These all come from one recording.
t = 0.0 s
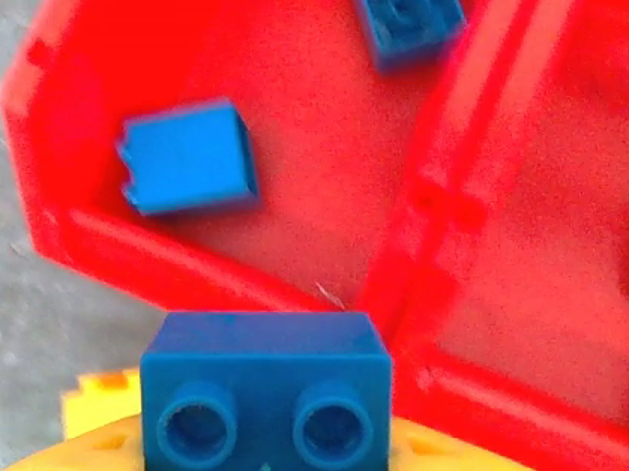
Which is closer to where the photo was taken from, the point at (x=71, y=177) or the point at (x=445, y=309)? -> Between the point at (x=71, y=177) and the point at (x=445, y=309), the one closer to the camera is the point at (x=445, y=309).
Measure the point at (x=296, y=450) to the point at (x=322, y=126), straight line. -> Going straight from the point at (x=296, y=450) to the point at (x=322, y=126) covers 169mm.
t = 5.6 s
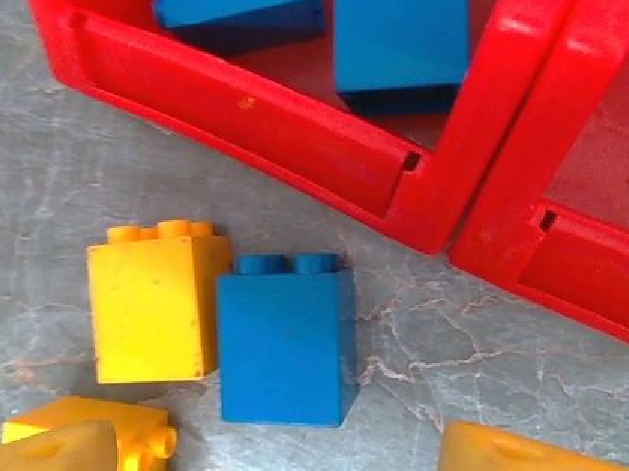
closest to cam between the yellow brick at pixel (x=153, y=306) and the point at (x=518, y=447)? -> Measured from the camera, the closer of the yellow brick at pixel (x=153, y=306) and the point at (x=518, y=447) is the point at (x=518, y=447).
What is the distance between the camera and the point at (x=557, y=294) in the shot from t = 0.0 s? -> Looking through the camera, the point at (x=557, y=294) in the shot from t = 0.0 s is about 212mm away.
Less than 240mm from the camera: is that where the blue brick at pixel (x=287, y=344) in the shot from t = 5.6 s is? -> yes
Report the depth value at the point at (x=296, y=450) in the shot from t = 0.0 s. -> Along the camera's viewing axis, the point at (x=296, y=450) in the shot from t = 0.0 s is 72mm out.
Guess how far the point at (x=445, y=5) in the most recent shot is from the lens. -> As far as I can tell, the point at (x=445, y=5) in the most recent shot is 138mm from the camera.
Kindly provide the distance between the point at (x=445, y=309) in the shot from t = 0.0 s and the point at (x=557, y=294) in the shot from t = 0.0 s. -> The Euclidean distance from the point at (x=445, y=309) in the shot from t = 0.0 s to the point at (x=557, y=294) in the shot from t = 0.0 s measures 85mm.
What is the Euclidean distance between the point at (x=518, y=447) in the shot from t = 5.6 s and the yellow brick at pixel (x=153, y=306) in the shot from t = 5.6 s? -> The vector from the point at (x=518, y=447) in the shot from t = 5.6 s to the yellow brick at pixel (x=153, y=306) in the shot from t = 5.6 s has a length of 103mm.
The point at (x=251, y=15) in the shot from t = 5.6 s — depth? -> Relative to the camera, the point at (x=251, y=15) in the shot from t = 5.6 s sits at a depth of 153mm.
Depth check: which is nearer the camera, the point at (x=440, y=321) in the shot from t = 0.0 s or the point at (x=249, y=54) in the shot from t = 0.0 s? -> Of the point at (x=440, y=321) in the shot from t = 0.0 s and the point at (x=249, y=54) in the shot from t = 0.0 s, the one in front from the camera's view is the point at (x=440, y=321) in the shot from t = 0.0 s.
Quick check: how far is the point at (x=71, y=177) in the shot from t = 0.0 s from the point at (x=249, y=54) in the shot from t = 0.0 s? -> As the crow flies, the point at (x=71, y=177) in the shot from t = 0.0 s to the point at (x=249, y=54) in the shot from t = 0.0 s is 89mm.
